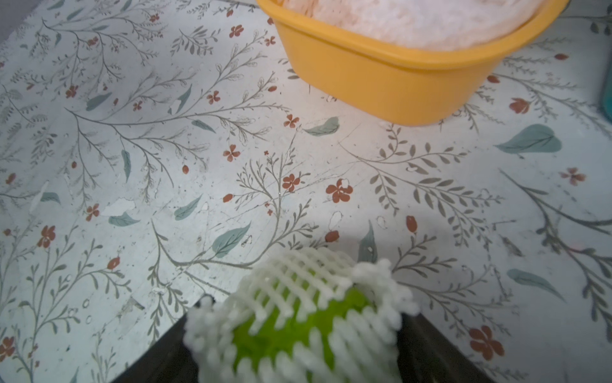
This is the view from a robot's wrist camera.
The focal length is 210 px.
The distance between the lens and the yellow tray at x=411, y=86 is 110 millimeters.
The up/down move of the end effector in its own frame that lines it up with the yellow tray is 82 millimeters up.
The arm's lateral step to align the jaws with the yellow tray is 54 millimeters to the right.
